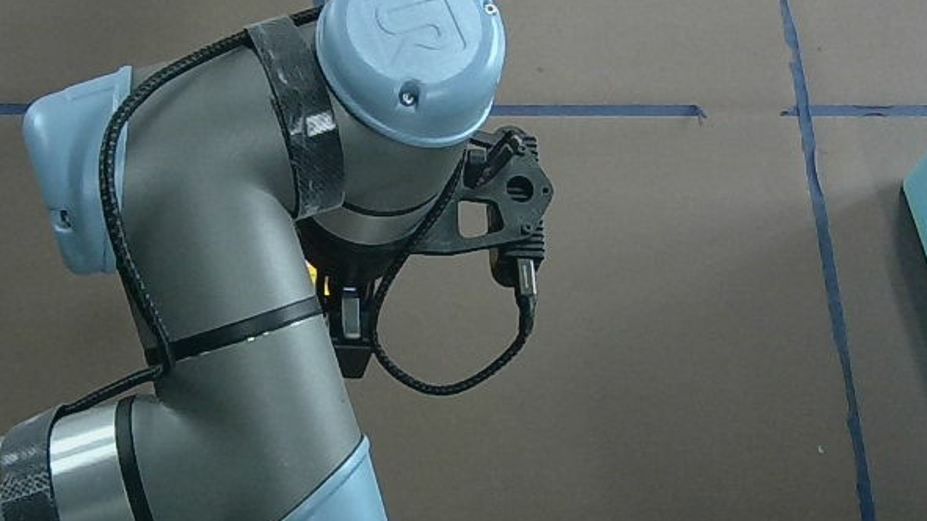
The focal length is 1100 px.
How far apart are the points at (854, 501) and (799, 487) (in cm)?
4.1
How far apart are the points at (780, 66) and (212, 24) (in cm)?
47.7
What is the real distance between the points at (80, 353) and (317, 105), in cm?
45.6
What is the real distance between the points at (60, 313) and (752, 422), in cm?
52.5
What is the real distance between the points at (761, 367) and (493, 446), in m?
0.213
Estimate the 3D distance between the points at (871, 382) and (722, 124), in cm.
23.1
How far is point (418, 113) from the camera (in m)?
0.425
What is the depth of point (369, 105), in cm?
42.7
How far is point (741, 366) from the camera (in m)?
0.826
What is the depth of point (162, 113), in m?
0.424
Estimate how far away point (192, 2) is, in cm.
93.5
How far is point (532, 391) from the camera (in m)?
0.818
